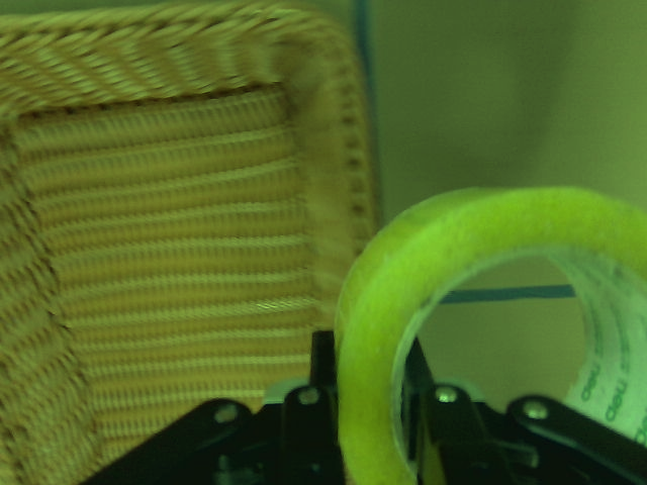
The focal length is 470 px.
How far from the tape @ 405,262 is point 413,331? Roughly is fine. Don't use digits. Two centimetres.
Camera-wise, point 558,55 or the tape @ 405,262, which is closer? The tape @ 405,262.
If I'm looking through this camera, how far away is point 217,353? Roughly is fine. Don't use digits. Thirty-three centimetres.
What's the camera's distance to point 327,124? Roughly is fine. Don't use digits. Twenty-four centimetres.
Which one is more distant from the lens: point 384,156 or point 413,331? Point 384,156.
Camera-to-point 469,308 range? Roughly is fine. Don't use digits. Thirty-four centimetres.
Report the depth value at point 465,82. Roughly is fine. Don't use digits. Twenty-eight centimetres.
